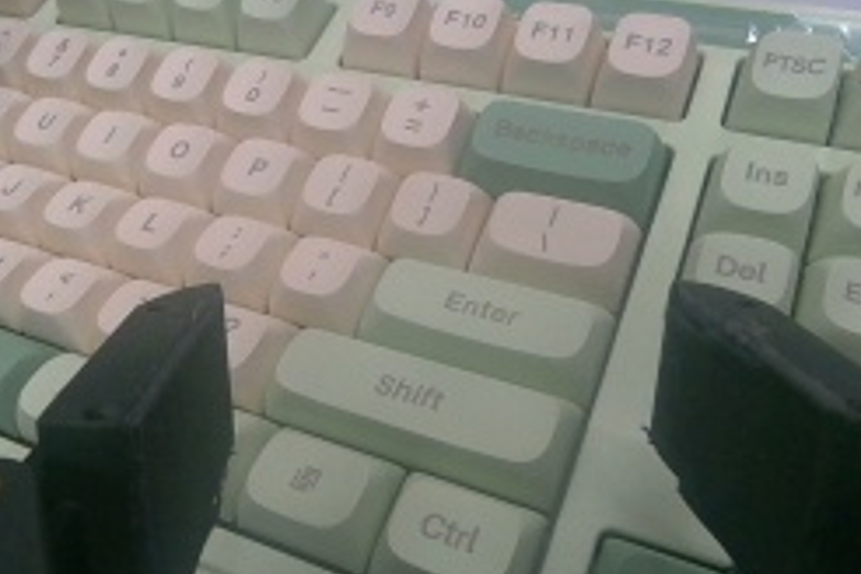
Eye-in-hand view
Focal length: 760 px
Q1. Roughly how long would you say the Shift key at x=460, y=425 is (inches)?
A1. At its longest, the Shift key at x=460, y=425 measures roughly 1.9 inches.

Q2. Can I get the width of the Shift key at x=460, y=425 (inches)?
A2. The real width of the Shift key at x=460, y=425 is roughly 0.6 inches.

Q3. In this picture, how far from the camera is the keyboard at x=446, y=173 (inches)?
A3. The keyboard at x=446, y=173 is at a depth of 5.9 inches.

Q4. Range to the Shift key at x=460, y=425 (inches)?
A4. The depth of the Shift key at x=460, y=425 is 4.6 inches.

